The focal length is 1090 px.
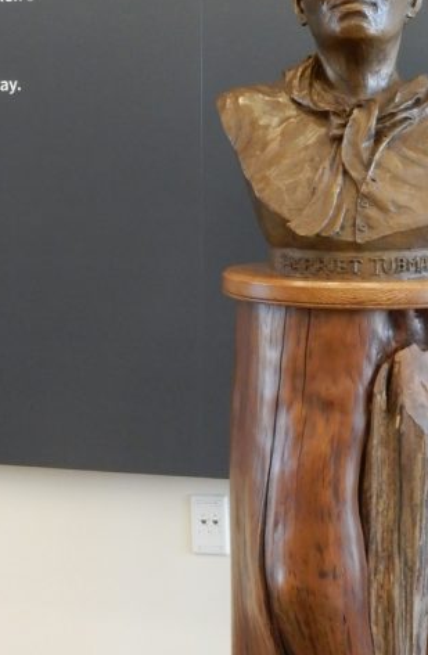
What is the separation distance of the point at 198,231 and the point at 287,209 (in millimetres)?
751

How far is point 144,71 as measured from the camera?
2.20 m

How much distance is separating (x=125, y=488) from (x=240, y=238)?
61 cm

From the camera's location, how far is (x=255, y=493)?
1538 millimetres

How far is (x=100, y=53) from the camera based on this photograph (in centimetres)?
221

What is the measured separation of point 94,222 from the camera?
2.27m

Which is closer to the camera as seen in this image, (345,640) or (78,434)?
(345,640)

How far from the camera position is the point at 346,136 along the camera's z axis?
151 cm

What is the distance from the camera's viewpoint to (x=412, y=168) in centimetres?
150

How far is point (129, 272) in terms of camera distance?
2.27 m

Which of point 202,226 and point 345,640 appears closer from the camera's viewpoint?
point 345,640

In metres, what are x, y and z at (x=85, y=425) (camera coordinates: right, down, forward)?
(-0.27, 0.21, 2.33)

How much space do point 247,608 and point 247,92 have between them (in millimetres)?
741

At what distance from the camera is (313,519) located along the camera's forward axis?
4.81 feet

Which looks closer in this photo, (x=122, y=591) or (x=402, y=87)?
(x=402, y=87)

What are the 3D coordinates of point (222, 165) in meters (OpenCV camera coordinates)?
(0.02, -0.33, 2.20)

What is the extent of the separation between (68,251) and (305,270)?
35.2 inches

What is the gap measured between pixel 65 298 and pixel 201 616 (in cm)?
75

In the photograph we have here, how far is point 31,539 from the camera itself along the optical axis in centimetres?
246

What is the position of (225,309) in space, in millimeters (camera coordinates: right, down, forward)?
(22, -38, 2242)

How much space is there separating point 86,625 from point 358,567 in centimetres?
115
